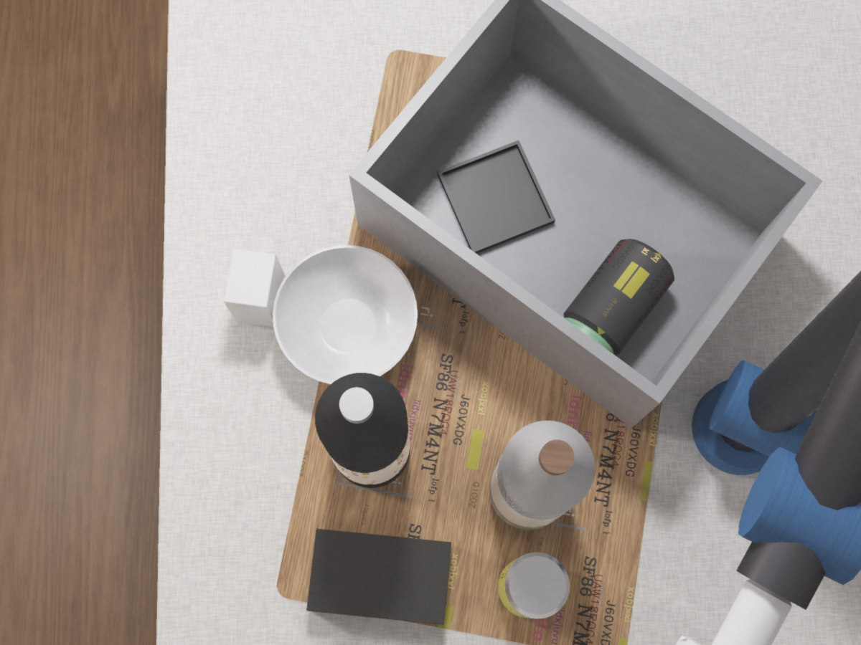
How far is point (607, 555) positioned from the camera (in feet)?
4.399

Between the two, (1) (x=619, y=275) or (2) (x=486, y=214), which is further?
(2) (x=486, y=214)

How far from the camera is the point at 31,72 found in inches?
85.16

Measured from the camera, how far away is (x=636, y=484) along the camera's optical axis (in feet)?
4.459

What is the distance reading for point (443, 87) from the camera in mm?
1313

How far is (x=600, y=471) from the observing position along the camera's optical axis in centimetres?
136.2

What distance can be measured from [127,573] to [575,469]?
3.631 feet

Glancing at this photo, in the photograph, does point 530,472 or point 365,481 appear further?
point 365,481

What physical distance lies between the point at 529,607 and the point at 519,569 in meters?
0.039

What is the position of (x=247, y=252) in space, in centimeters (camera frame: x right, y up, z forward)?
(-20.2, 7.7, 132.2)

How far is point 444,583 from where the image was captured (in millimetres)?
1297

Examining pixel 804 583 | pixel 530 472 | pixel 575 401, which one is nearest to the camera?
pixel 804 583

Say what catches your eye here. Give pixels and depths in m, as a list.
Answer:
- bottle (364, 428): 1.091 m
- box (379, 576): 1.299 m

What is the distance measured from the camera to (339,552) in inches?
51.35

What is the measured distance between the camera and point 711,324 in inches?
48.35

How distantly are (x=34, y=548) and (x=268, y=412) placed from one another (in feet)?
2.609

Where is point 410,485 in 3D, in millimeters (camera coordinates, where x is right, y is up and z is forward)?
(-22, -185, 1358)

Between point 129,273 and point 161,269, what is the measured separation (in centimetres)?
5.5
